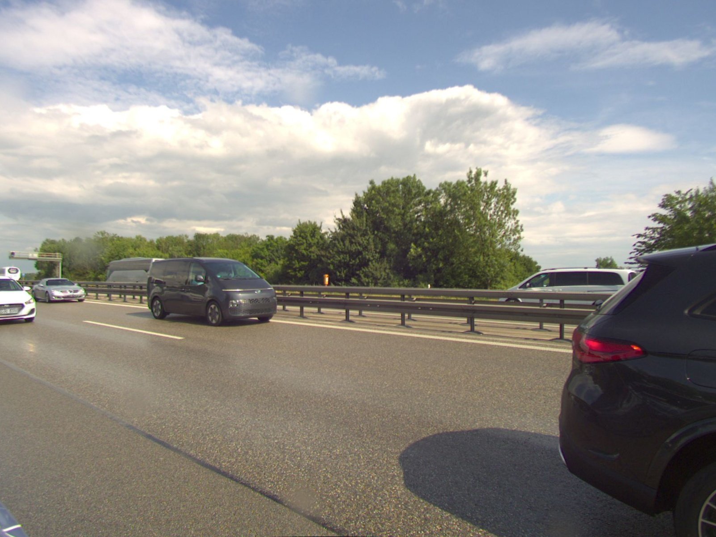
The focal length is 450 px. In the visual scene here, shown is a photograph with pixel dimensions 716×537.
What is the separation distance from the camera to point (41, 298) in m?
22.7

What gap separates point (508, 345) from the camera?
9057 mm

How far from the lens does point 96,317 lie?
1516 centimetres

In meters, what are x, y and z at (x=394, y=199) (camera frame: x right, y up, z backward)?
(3.82, 7.10, -47.37)

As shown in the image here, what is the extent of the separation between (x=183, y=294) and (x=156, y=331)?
195 cm

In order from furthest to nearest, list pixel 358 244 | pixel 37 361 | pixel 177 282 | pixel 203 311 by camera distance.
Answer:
pixel 358 244, pixel 177 282, pixel 203 311, pixel 37 361

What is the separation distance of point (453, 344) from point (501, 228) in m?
31.7

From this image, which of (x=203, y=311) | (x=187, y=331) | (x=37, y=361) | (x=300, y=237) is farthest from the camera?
(x=300, y=237)

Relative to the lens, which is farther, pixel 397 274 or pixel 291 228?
pixel 291 228

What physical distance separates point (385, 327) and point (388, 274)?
1215 inches

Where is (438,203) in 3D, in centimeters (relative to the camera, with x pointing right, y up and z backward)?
(779, 613, -4366)

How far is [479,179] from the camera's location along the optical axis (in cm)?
3923

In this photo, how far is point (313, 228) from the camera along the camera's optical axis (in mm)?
51825

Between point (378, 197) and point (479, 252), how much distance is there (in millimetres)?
14944

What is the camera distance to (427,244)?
40.5m

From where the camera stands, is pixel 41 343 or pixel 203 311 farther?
pixel 203 311

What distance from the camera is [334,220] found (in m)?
48.0

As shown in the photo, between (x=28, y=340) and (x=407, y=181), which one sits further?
(x=407, y=181)

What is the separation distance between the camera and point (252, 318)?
44.9 feet

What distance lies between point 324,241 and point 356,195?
636 centimetres

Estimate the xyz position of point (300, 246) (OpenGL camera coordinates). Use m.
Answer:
(-6.56, 2.46, -50.19)

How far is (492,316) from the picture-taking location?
10420 mm

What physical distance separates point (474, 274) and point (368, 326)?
31.0m
